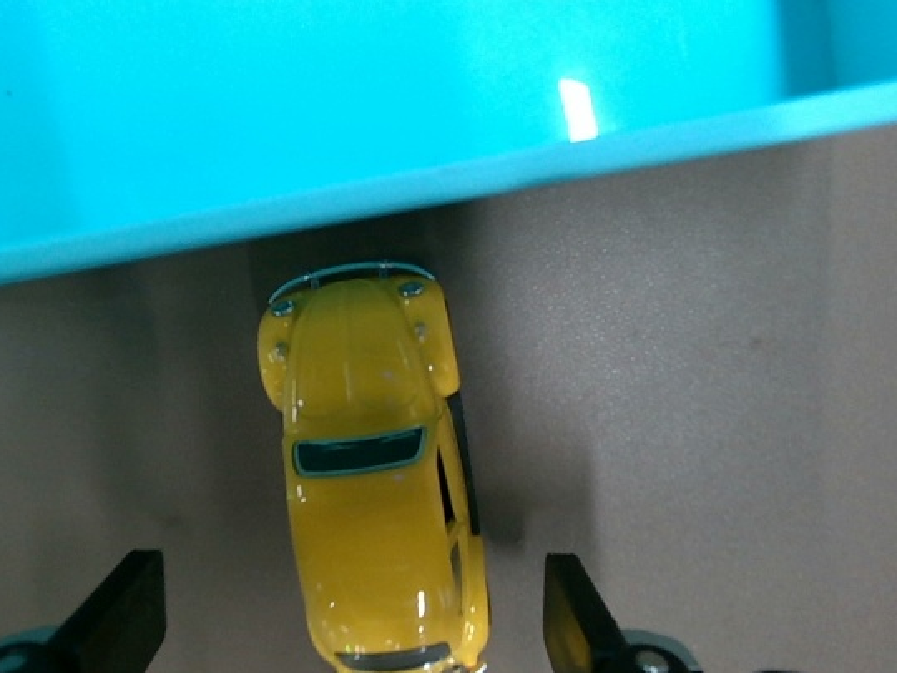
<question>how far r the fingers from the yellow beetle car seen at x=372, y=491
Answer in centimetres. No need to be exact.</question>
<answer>4 cm from the fingertips.</answer>
